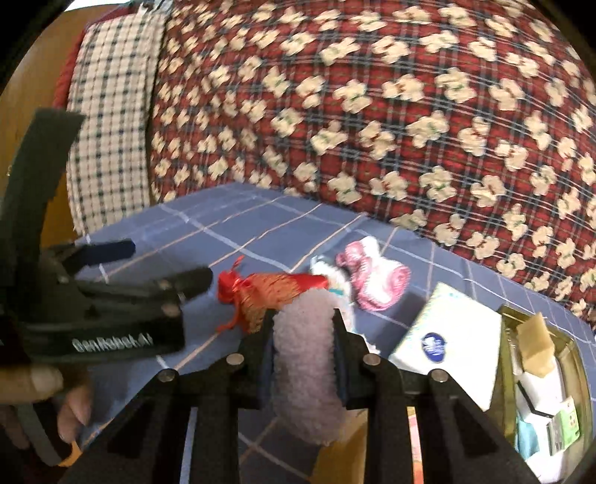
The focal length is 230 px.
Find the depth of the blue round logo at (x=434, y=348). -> The depth is 0.140 m.
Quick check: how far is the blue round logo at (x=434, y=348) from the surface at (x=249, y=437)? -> approx 0.148 m
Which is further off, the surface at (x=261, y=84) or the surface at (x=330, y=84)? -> The surface at (x=261, y=84) is deeper.
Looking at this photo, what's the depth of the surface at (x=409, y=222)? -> 0.441 m from the camera.
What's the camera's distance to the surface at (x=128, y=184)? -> 0.701 m from the camera.
